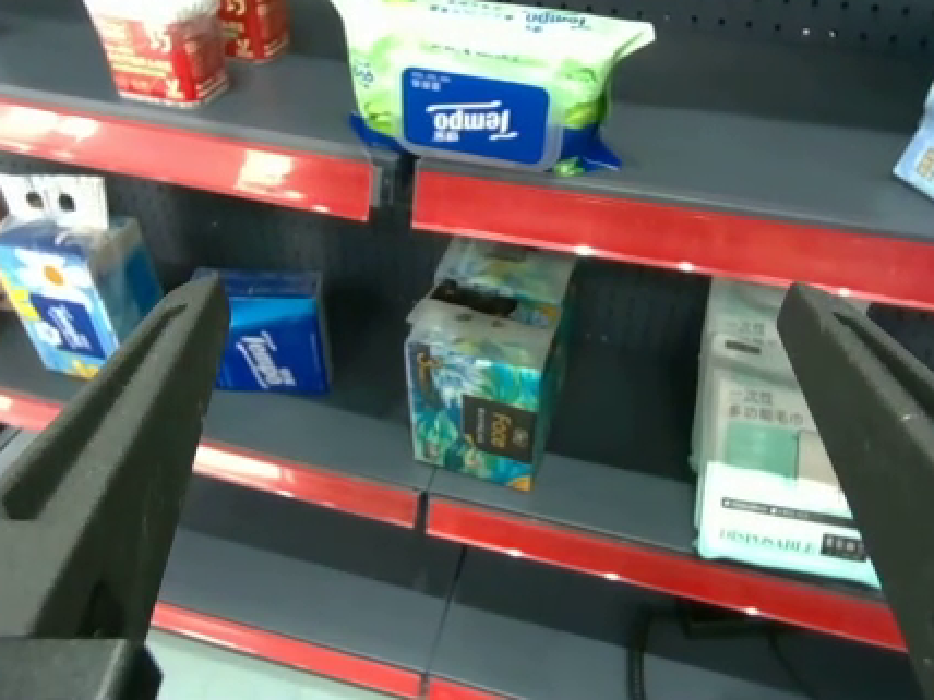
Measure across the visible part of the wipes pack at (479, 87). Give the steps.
Actual size ≈ 9.8 cm
Edge pixels: (470, 162), (490, 2)
Size in the image = √((490 - 470)² + (162 - 2)²) = 161 px
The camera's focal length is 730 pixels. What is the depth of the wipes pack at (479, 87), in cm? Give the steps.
Distance from the camera = focal length × actual size / size in the image = 730 × 9.8 / 161 = 44.4 cm
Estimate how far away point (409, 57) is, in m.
0.45
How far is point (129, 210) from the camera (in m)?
0.99
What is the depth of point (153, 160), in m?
0.54
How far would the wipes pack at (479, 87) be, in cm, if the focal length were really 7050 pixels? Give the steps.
Distance from the camera = focal length × actual size / size in the image = 7050 × 9.8 / 161 = 429.1 cm
